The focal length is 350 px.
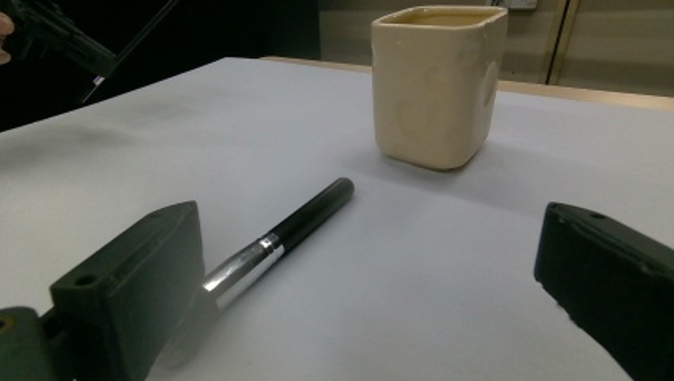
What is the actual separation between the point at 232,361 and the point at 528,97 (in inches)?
15.15

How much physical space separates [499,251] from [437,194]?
64 millimetres

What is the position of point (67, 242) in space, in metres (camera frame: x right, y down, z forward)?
(-0.195, 0.038, 0.249)

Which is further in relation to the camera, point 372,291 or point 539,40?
point 539,40

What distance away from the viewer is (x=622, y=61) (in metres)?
1.139

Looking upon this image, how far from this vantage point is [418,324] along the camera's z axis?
0.168m

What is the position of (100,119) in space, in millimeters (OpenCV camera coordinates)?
(-311, -93, 453)

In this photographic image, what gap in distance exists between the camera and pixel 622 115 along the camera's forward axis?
1.066 feet

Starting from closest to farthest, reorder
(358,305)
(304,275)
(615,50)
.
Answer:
(358,305), (304,275), (615,50)

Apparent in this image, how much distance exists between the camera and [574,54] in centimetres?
120.9

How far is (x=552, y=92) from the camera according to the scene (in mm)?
430

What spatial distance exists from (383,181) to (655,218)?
17.2 centimetres

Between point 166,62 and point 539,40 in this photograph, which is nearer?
point 166,62

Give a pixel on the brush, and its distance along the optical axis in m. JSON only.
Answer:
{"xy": [294, 230], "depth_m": 0.216}

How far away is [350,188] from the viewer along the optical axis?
9.86 inches

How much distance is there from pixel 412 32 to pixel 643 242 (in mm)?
195

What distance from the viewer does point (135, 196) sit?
29.0cm

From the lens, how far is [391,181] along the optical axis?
10.65 inches
